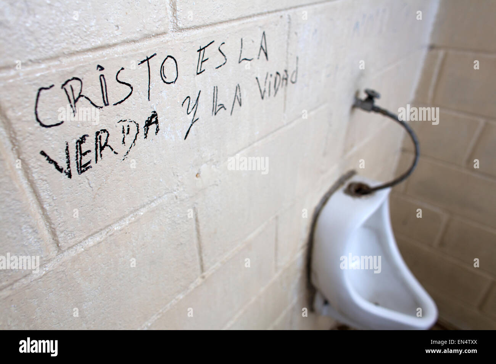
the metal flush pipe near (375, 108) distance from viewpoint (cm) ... 87
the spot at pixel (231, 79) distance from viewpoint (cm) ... 56
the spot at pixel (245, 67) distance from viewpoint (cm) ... 57
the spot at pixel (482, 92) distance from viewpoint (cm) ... 103
